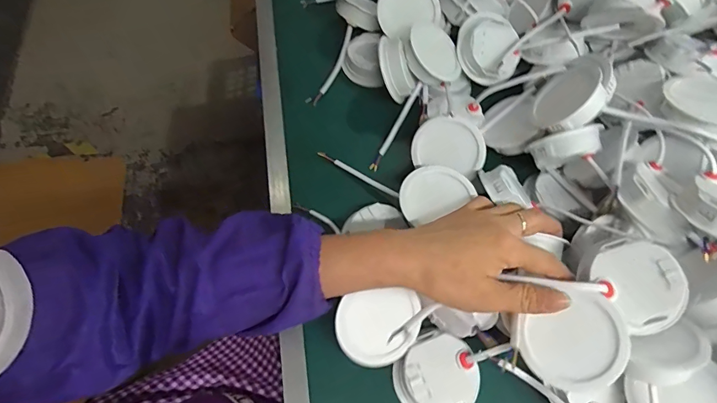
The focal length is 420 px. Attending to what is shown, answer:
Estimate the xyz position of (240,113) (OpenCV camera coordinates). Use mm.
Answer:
(-371, -278, 1333)

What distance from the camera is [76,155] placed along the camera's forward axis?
1.227 m

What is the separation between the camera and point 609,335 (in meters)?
0.281

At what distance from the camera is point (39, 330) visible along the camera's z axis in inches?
9.70

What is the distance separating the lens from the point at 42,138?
4.052 ft

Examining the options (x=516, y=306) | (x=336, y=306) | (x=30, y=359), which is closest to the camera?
(x=30, y=359)

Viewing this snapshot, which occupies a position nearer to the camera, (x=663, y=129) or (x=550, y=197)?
(x=663, y=129)

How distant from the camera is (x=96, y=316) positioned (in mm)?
266

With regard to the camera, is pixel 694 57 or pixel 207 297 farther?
pixel 694 57

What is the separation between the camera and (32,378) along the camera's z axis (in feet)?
0.809

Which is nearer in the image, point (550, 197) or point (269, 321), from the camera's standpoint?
point (269, 321)

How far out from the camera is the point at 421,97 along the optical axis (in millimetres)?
457

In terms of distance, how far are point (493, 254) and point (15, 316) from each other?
0.287 metres

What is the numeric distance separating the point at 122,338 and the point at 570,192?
1.331 ft

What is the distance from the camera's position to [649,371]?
28.9 centimetres

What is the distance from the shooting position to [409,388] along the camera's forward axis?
1.079 ft

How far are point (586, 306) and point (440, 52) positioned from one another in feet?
0.950

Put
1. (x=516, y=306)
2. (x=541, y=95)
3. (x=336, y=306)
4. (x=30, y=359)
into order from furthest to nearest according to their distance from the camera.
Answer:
(x=541, y=95) → (x=336, y=306) → (x=516, y=306) → (x=30, y=359)

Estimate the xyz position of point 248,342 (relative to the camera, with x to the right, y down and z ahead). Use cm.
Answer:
(-12.8, 16.5, 50.1)

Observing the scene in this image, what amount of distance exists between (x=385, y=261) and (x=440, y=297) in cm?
4.6

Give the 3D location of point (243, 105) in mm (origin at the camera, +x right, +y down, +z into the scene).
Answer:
(-357, -303, 1318)

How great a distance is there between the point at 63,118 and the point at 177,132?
0.995 feet

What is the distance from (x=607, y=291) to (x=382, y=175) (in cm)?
23.6
